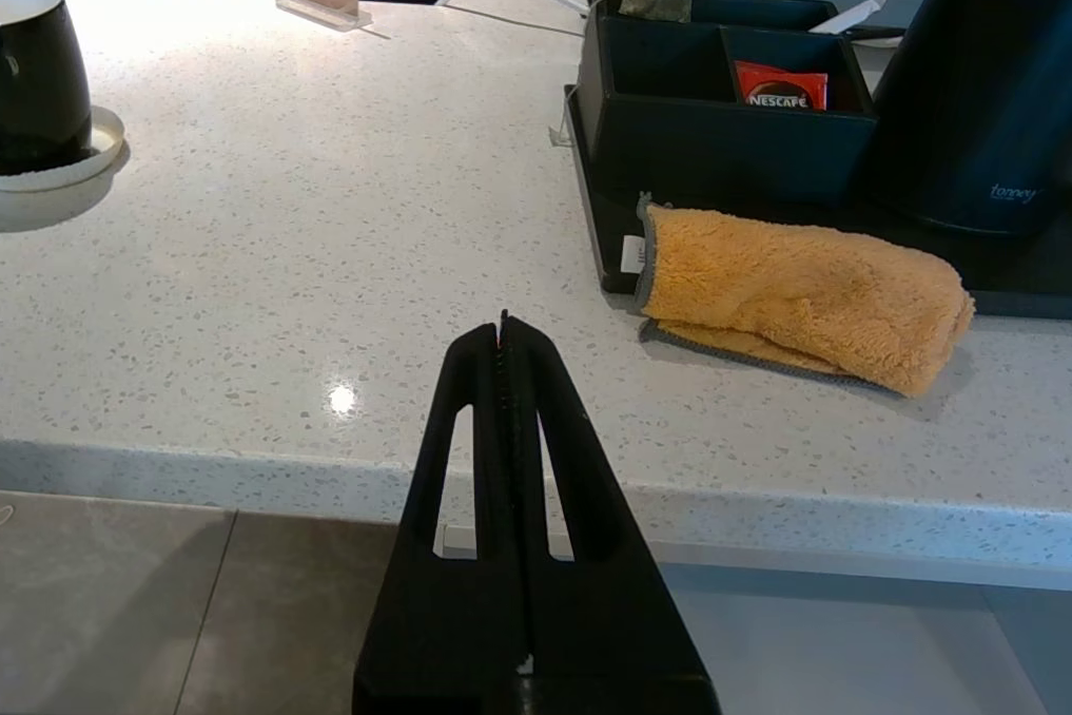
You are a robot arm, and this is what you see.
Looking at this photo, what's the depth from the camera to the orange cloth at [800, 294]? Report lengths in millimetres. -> 315 mm.
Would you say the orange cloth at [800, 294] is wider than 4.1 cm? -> Yes.
